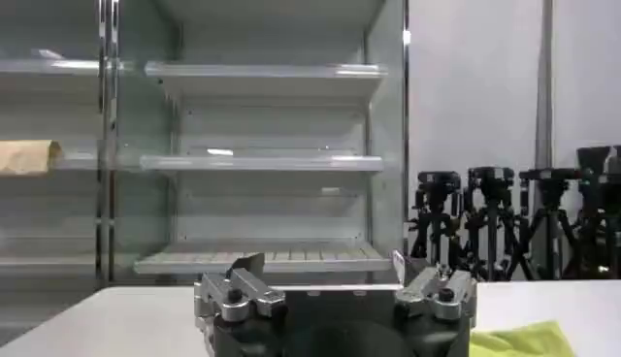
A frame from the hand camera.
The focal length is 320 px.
The camera sees the spot at pixel (231, 222) at a depth of 1.48 m.
Of the spot at pixel (25, 253) and the spot at pixel (36, 51), the one sitting further away is the spot at pixel (36, 51).
From the viewpoint of this photo, the spot at pixel (483, 180) is 1.38 m away.
The vector from the spot at pixel (231, 222) to the spot at pixel (36, 51) has a length of 1.19 m.
Measured in 3D, the distance from the spot at pixel (25, 253) to the spot at pixel (322, 145) is 1.25 m.
Given the spot at pixel (322, 145) and the spot at pixel (65, 75), the farther one from the lens is the spot at pixel (322, 145).
Measured point to point, the spot at pixel (155, 19) and the spot at pixel (65, 75) are 0.40 m apart.
